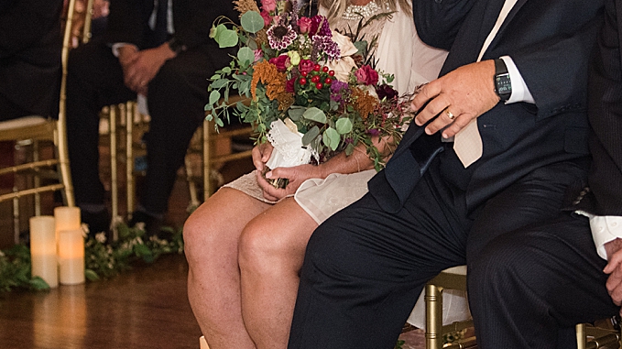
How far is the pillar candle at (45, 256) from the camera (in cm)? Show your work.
Opposite edges: (46, 216), (50, 287)
Physical size ≈ 25.8 cm
Apparent size = √((50 − 46)² + (287 − 216)²) = 71 px
Focal length ≈ 1600 px
Distance = focal length × physical size / apparent size = 1600 × 25.8 / 71 = 581.4 cm
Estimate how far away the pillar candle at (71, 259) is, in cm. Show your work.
Opposite edges: (69, 229), (72, 284)
Physical size ≈ 20.3 cm
Apparent size = √((72 − 69)² + (284 − 229)²) = 55 px
Distance = focal length × physical size / apparent size = 1600 × 20.3 / 55 = 590.5 cm
